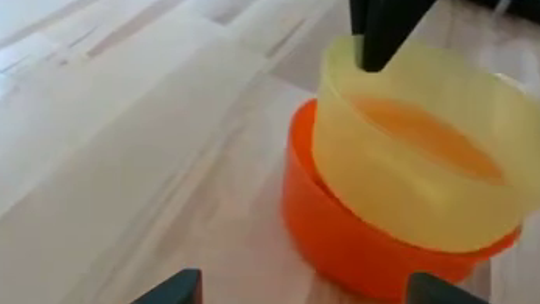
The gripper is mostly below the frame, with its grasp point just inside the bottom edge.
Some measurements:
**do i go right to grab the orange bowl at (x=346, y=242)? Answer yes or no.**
Yes.

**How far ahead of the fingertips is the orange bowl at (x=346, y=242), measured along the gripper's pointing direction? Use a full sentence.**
The axial distance from the jaws to the orange bowl at (x=346, y=242) is 4 inches.

